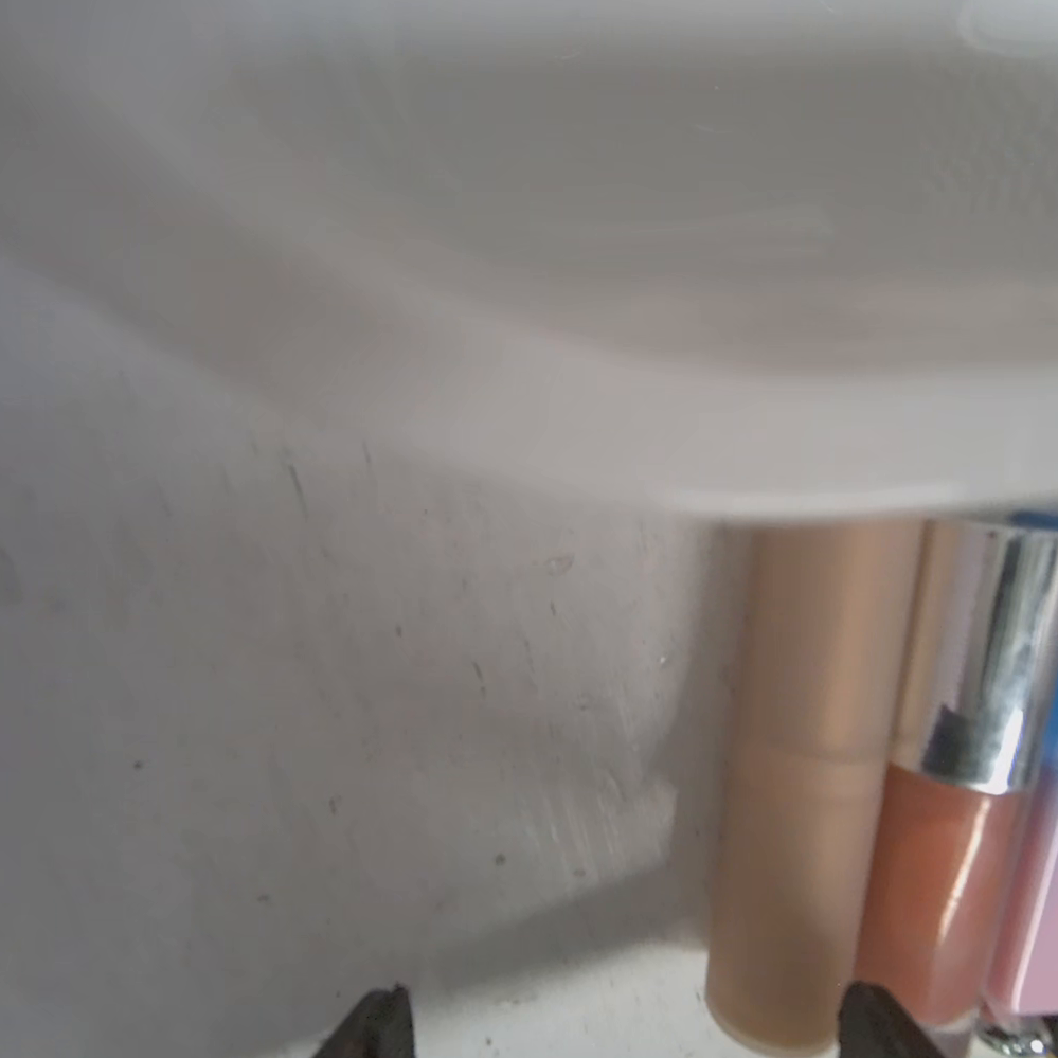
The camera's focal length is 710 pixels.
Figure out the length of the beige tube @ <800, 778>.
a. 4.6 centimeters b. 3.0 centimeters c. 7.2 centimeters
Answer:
c.
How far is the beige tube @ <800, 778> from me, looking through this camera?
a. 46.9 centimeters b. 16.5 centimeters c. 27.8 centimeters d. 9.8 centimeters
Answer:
d.
